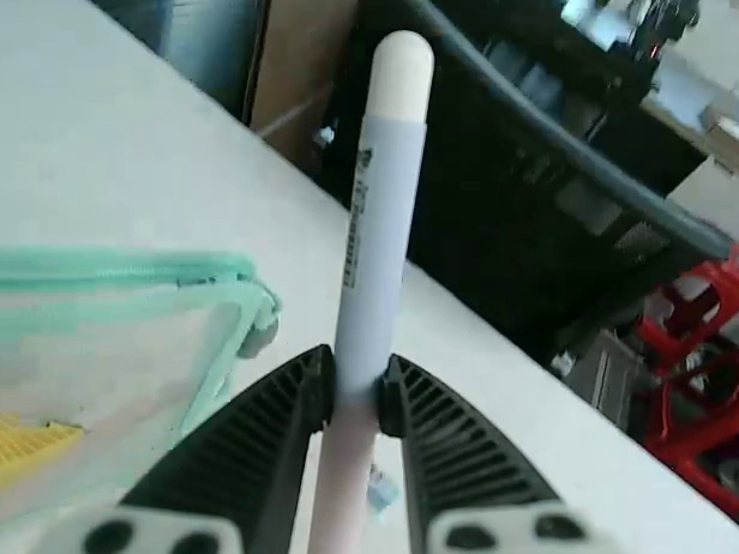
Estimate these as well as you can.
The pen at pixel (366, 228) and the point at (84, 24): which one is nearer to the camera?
The pen at pixel (366, 228).

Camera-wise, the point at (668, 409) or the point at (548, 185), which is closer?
The point at (548, 185).

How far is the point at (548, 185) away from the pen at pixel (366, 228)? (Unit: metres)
0.456 meters.

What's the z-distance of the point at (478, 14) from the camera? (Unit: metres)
1.239 meters.

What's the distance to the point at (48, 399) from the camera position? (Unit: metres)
0.348 meters.

